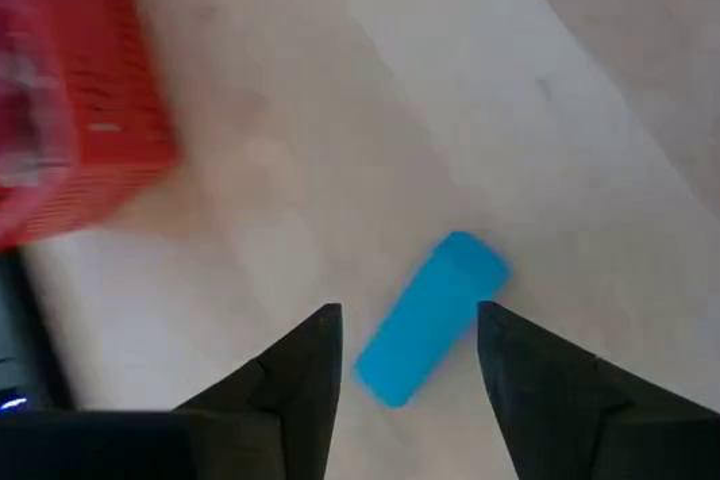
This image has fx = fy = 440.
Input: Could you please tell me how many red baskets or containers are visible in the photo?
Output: There is one red container visible.
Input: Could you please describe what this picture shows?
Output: A gripper with two dark fingers is poised around a blue object on a pale surface, with part of a red container at the upper left.
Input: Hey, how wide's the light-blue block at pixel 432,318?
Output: 21 millimetres
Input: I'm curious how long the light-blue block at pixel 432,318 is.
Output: 58 millimetres
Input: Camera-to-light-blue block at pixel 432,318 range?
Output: 129 millimetres
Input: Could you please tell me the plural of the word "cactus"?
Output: Cacti or cactuses.
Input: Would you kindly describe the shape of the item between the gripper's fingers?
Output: It is an elongated rectangle with slightly rounded corners.
